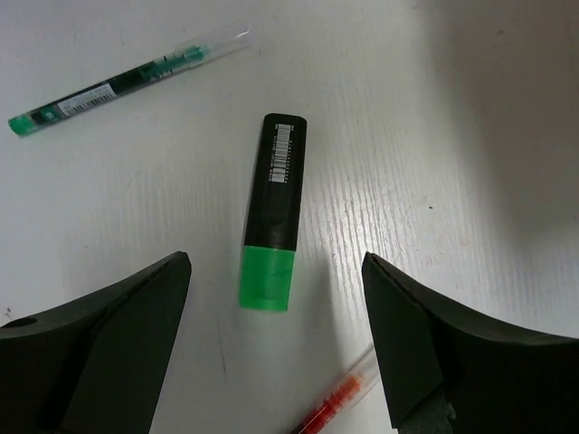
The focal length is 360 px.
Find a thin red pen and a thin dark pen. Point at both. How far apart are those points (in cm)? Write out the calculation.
Thin red pen: pixel (330, 405), depth ≈ 18.6 cm
Thin dark pen: pixel (127, 80), depth ≈ 19.4 cm
Difference across the image ≈ 20.8 cm
Depth difference = 19.4 − 18.6 = 0.8 cm
Straight-line distance = √(difference across the image² + depth difference²) = √(20.8² + 0.8²) = 20.8 cm
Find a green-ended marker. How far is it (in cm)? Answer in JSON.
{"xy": [275, 212], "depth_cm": 18.2}
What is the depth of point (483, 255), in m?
0.198
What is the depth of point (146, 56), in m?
0.202
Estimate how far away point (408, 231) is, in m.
0.198
